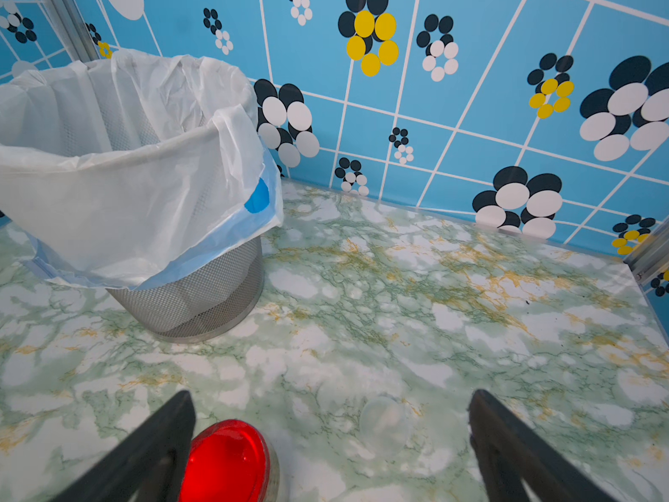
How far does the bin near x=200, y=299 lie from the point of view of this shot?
It's about 33.4 cm away.
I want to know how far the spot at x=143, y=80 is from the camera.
Looks like 33.2 cm.
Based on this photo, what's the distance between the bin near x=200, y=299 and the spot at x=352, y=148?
The distance is about 41.3 cm.
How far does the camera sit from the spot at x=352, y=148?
I'd say 59.4 cm.
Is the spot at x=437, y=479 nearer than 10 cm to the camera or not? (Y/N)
N
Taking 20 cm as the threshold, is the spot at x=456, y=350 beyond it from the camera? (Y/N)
Y
